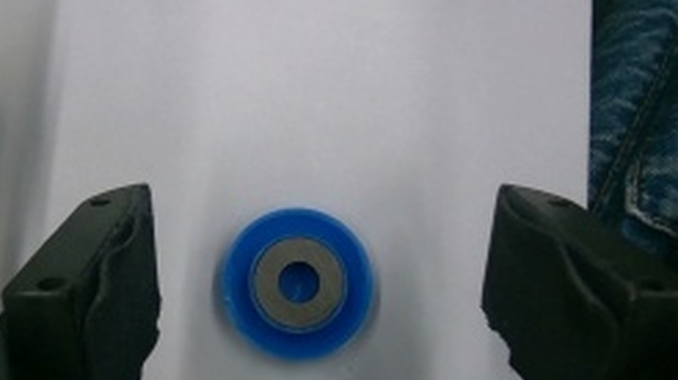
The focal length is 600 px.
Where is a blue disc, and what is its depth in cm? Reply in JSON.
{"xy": [299, 301], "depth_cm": 11.8}
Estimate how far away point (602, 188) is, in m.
0.190
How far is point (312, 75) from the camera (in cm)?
13.0
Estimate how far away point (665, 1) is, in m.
0.213
